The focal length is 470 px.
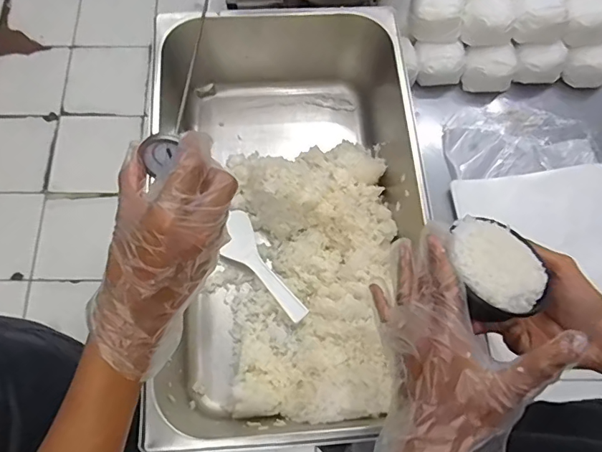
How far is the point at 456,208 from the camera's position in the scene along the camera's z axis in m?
0.700

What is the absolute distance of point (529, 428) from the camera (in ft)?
1.470

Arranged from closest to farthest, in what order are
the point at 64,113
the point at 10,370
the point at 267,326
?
the point at 10,370
the point at 267,326
the point at 64,113

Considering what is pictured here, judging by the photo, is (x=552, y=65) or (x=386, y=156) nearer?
(x=386, y=156)

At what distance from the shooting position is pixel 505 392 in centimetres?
33.8

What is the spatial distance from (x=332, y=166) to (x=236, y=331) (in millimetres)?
260

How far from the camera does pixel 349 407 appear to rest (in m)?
0.509

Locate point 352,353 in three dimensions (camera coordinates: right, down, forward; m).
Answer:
(0.062, 0.154, 0.569)

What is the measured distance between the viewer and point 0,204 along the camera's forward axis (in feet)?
5.285

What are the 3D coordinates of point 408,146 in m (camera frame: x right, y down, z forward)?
(0.132, -0.098, 0.581)

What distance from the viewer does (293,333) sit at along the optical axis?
0.621 meters

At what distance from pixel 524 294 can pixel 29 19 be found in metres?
2.092

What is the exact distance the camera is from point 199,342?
61.8 cm

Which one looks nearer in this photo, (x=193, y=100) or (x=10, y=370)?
(x=10, y=370)

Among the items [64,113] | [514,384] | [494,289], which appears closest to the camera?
[514,384]

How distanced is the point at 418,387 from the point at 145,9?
2004mm

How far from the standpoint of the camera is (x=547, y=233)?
0.700 m

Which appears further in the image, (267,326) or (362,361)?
(267,326)

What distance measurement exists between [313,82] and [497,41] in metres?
0.285

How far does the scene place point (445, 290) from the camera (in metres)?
0.372

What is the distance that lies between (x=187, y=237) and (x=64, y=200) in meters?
1.481

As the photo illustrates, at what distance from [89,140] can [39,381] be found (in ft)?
4.187

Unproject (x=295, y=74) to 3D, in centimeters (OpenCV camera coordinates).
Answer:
(-0.9, -23.8, 73.5)
